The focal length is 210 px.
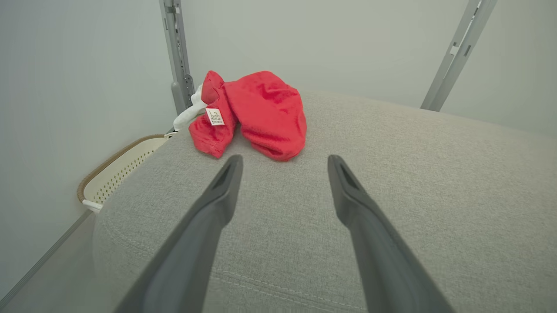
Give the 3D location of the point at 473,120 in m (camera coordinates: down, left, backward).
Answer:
(-0.068, -0.460, -0.480)

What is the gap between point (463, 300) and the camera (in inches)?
7.40

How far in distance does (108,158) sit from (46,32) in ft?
1.039

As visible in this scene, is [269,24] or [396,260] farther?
[269,24]

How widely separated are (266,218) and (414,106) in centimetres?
81.9

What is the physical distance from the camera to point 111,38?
20.62 inches

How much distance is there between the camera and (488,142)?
15.00 inches

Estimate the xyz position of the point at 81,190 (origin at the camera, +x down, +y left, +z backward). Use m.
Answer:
(0.094, 0.456, -0.474)

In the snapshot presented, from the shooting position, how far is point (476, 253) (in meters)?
0.214

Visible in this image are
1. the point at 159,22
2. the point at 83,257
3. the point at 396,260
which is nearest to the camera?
the point at 396,260

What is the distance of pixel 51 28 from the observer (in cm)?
38.4

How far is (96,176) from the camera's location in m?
0.522

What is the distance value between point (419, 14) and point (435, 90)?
269 mm

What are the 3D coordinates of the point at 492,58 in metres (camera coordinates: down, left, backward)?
(-0.301, -0.708, -0.658)

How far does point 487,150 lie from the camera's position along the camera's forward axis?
35.6cm

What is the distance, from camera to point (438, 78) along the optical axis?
731 mm

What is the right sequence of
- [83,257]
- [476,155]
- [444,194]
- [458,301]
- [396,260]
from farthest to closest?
[83,257], [476,155], [444,194], [458,301], [396,260]

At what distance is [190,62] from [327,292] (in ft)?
3.220

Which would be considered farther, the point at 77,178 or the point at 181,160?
the point at 77,178

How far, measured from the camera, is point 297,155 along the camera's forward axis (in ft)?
1.021

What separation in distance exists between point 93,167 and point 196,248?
0.643 metres

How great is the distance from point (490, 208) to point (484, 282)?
104 millimetres

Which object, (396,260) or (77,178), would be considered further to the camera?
(77,178)
